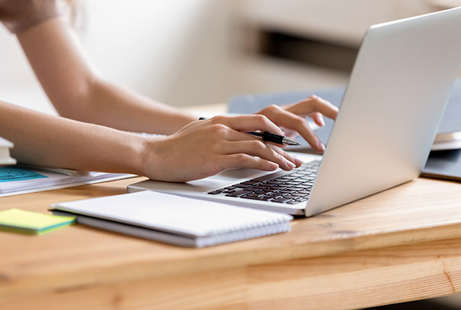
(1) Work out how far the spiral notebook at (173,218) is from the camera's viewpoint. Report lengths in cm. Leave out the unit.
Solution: 88.8
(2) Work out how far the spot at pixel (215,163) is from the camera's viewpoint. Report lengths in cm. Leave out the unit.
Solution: 100.8
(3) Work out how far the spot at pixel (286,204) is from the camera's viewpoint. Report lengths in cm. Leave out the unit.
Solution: 94.7
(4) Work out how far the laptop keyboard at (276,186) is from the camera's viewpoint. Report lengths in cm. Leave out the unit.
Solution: 102.2
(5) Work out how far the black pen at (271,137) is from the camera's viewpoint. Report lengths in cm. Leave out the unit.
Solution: 103.8
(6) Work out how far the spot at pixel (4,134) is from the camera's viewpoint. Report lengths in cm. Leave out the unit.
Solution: 106.9
